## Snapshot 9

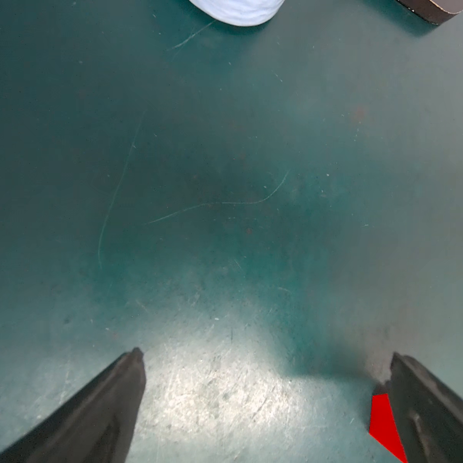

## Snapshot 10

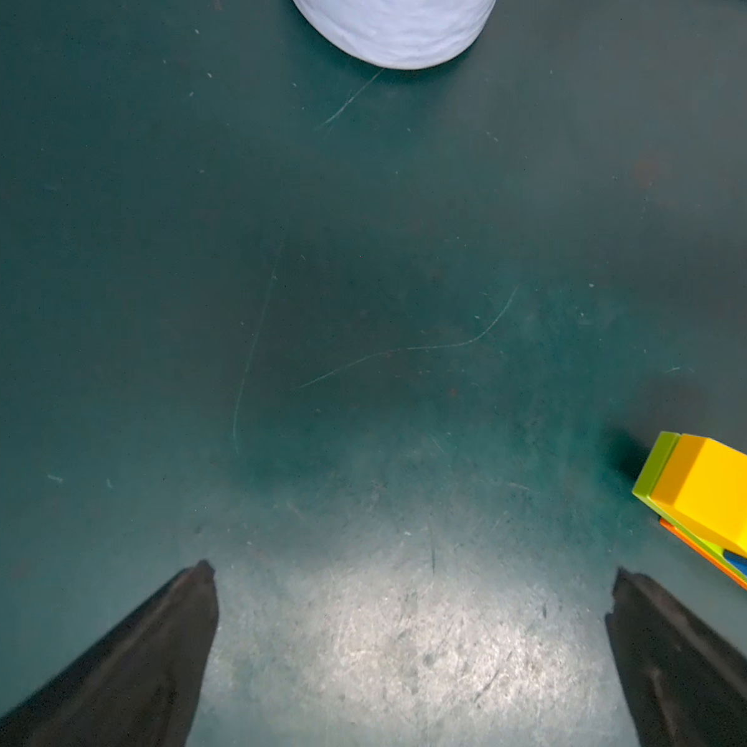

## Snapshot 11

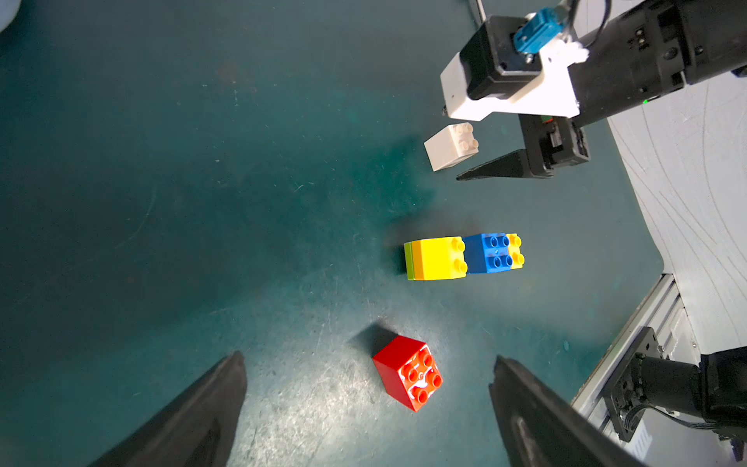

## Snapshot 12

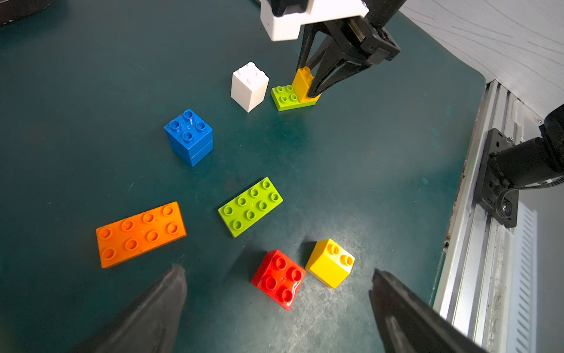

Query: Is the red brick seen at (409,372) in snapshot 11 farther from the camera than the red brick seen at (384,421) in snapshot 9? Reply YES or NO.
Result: NO
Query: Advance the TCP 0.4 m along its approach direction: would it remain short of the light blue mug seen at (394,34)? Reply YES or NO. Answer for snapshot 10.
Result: NO
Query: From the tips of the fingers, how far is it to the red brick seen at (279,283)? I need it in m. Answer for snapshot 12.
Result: 0.072 m
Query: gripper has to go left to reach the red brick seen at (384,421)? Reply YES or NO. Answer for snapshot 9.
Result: NO
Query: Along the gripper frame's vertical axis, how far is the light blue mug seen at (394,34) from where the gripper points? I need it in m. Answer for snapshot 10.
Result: up: 0.123 m
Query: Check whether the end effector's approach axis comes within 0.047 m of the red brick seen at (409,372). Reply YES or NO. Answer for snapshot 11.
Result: NO
